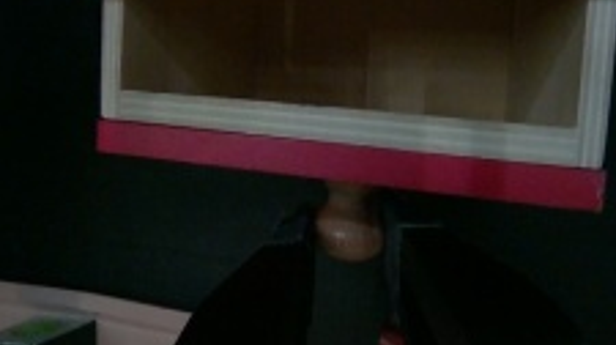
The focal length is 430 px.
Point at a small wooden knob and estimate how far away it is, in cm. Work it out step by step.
Pixel: (343, 231)
Opposite edges: (316, 223), (379, 223)
Span in the image = 379 - 316 = 63 px
True span ~ 1.9 cm
Distance from the camera = focal length * true span / span in the image = 430 * 1.9 / 63 = 13.0 cm
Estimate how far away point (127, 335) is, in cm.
21.4
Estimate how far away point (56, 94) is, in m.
0.21
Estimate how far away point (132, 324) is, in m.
0.21
